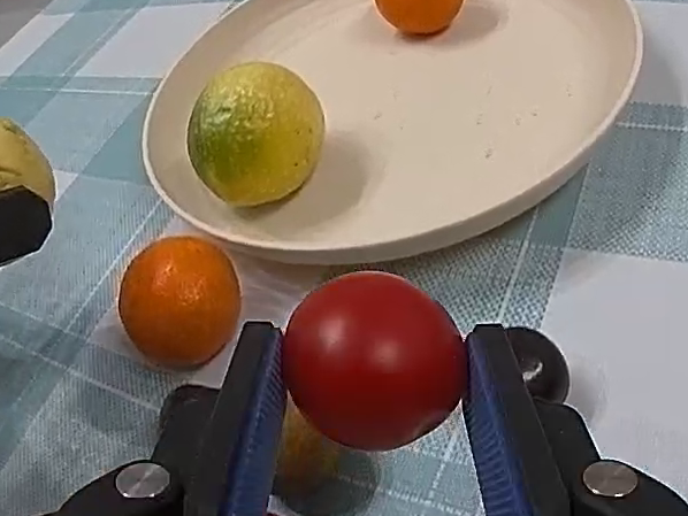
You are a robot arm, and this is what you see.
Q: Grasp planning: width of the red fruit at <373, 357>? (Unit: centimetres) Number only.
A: 2.9
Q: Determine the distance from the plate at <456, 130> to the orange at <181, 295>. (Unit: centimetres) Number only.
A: 11.9
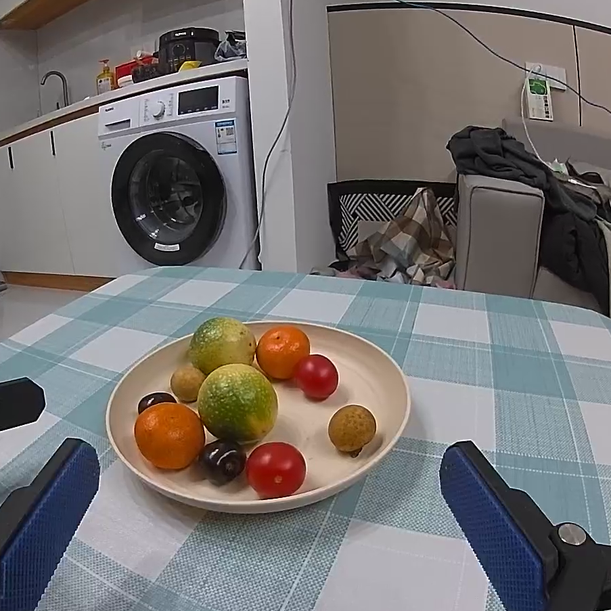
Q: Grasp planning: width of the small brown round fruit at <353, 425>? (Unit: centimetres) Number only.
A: 2.8
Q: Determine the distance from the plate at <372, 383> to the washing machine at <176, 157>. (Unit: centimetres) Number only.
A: 121.8
